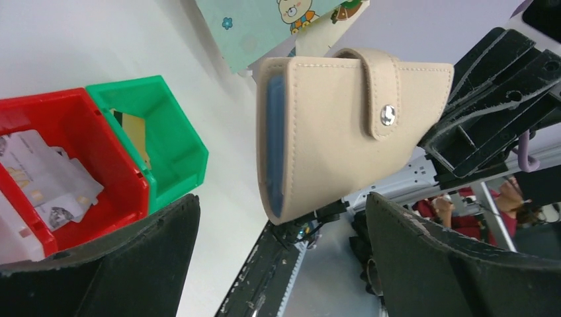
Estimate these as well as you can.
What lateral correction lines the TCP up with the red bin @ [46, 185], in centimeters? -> Roughly 27.0 centimeters to the left.
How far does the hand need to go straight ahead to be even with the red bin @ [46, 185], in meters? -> About 0.104 meters along the axis.
